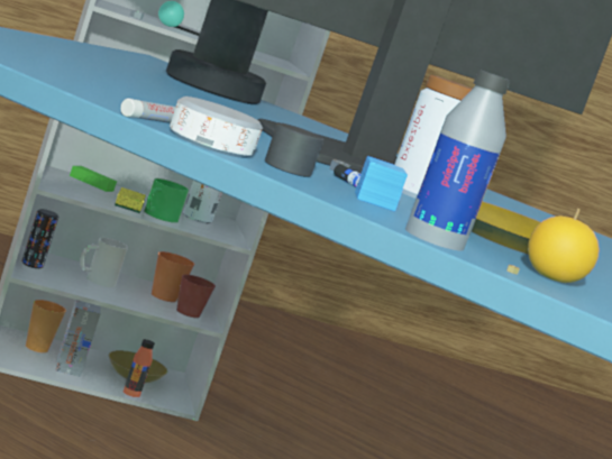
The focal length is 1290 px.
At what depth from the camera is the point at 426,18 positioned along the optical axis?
4.724 feet

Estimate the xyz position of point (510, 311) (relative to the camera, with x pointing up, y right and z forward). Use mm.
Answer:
(-68, 170, 1072)

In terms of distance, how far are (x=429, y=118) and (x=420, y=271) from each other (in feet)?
0.96

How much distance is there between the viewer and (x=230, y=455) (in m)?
2.92

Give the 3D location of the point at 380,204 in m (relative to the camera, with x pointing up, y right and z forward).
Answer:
(0.023, 0.070, 1.226)

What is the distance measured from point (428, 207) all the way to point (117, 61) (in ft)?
2.28

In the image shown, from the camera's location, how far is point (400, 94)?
145.6 centimetres

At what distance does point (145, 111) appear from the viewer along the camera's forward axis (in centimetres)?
124.9

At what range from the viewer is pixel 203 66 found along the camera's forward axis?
66.02 inches

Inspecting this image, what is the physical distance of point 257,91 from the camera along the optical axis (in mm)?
1716

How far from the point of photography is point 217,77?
1678 mm

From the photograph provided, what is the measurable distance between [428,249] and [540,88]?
20.66 inches

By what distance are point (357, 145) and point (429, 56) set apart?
129mm

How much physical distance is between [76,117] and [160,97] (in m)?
0.23

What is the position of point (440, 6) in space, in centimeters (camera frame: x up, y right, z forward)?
(25.0, 15.1, 144.2)

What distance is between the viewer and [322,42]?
9.491 feet

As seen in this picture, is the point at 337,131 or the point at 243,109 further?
the point at 337,131

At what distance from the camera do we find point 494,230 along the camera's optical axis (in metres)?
1.23

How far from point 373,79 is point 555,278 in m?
0.41
